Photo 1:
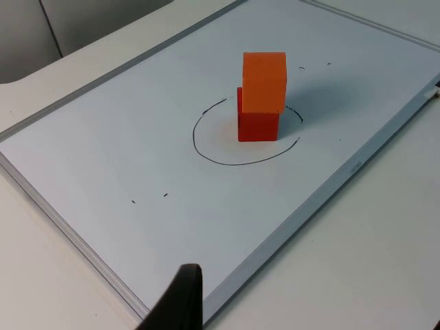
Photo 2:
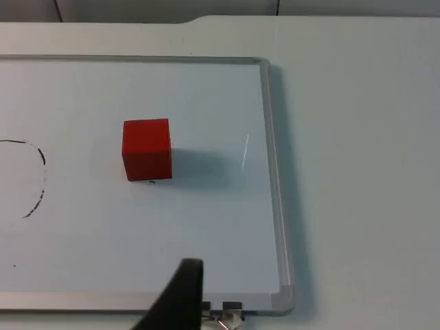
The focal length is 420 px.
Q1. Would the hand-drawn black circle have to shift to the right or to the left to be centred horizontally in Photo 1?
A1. Left

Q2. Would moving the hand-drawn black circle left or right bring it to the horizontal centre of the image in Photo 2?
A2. Right

